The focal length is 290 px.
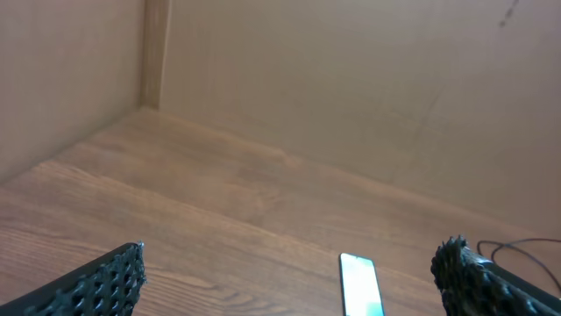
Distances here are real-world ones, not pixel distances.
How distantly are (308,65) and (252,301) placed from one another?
2.059 feet

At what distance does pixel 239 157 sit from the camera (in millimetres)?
837

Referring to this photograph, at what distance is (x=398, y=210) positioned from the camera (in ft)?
2.691

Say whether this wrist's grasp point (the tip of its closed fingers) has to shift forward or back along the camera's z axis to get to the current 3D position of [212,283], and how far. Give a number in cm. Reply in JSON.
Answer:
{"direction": "forward", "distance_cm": 39.1}

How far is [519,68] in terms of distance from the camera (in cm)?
74.3

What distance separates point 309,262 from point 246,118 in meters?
0.510

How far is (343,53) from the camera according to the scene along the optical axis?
0.795 m

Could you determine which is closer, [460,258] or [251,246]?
[460,258]

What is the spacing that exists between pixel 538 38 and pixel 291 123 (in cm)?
67.3

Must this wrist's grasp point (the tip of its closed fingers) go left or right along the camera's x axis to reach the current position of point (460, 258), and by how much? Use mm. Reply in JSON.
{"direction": "right", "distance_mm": 56}

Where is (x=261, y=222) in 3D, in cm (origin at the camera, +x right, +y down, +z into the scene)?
(-4.4, 14.3, 63.9)

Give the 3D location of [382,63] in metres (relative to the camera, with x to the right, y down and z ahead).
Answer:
(0.282, -0.263, 0.790)

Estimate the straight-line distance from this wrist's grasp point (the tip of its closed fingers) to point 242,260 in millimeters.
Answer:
479

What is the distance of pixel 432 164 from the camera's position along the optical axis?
35.26 inches

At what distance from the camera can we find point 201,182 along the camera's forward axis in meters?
0.700

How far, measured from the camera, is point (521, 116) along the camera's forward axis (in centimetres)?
79.3

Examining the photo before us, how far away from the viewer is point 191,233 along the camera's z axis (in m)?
0.564

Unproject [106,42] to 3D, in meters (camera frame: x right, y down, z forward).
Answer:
(-0.453, -0.300, 0.731)

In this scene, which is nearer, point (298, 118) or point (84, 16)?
point (84, 16)

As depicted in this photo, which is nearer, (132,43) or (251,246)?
(251,246)

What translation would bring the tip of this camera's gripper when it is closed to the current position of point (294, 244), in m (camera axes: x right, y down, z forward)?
(0.028, 0.150, 0.513)

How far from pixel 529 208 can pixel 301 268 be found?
0.835 metres

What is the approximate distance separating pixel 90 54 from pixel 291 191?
605mm

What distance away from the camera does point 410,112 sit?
836 millimetres

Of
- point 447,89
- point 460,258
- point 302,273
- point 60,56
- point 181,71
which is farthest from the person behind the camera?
point 181,71

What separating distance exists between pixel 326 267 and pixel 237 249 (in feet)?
0.606

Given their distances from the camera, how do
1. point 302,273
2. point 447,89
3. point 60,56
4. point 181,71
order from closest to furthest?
1. point 302,273
2. point 60,56
3. point 447,89
4. point 181,71
